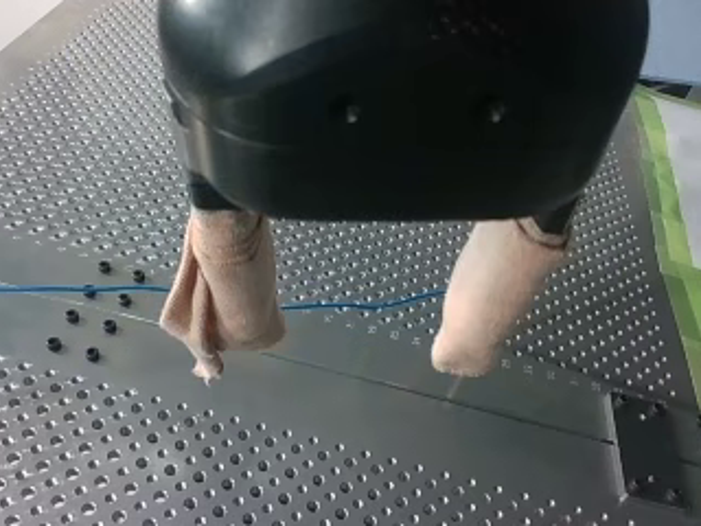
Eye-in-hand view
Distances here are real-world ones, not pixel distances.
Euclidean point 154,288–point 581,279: 16.6 in
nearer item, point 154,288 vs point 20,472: point 20,472
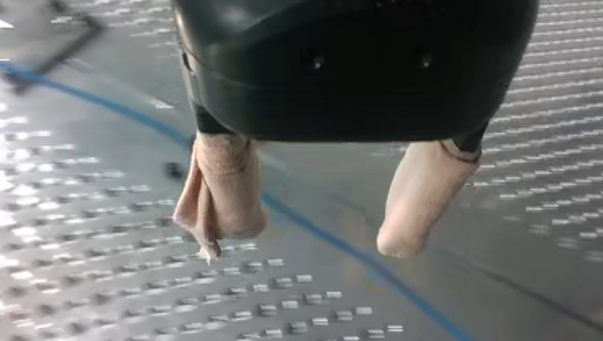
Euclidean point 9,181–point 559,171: 15.5 in
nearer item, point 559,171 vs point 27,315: point 27,315
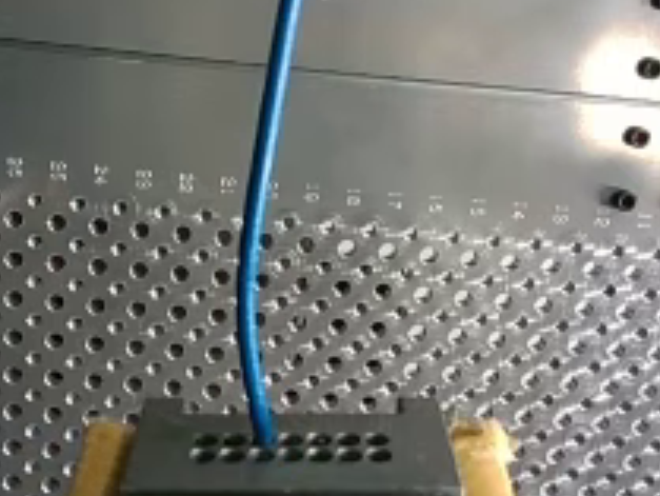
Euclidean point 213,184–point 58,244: 3.2 in
